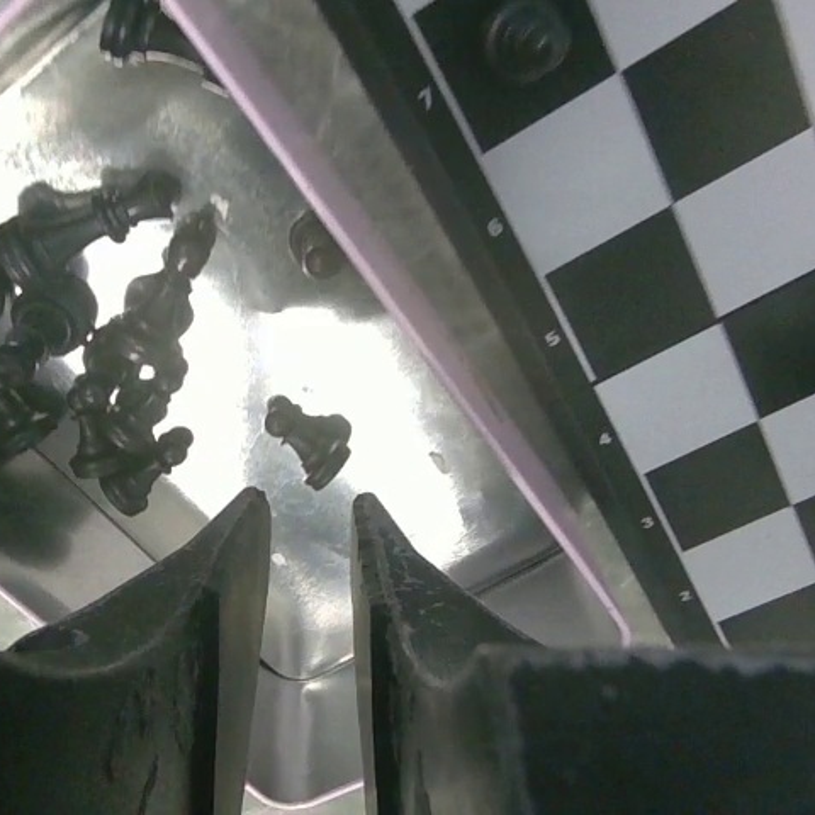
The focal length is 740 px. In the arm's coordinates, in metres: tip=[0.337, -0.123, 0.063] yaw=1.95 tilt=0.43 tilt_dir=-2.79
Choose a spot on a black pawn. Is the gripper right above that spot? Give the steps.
Black pawn: pixel (313, 433)
Where the gripper would land: (315, 385)
Gap right in the picture ≈ -0.001 m
Gap up in the picture ≈ -0.015 m
Picture right, in the arm's axes = (cos(yaw), sin(yaw)) = (cos(1.95), sin(1.95)) = (-0.370, 0.929)
Picture up, in the arm's axes = (-sin(yaw), cos(yaw)) = (-0.929, -0.370)
Move = gap right * picture right + gap up * picture up = -0.001 * (-0.370, 0.929) + (-0.015) * (-0.929, -0.370) = (0.014, 0.005) m
Target = tip + move = (0.337, -0.123) + (0.014, 0.005) = (0.351, -0.118) m
Distance to move = sqrt(0.014^2 + 0.005^2) = 0.015 m
Lined up (within 0.02 m)? 0.015 < 0.02, so yes
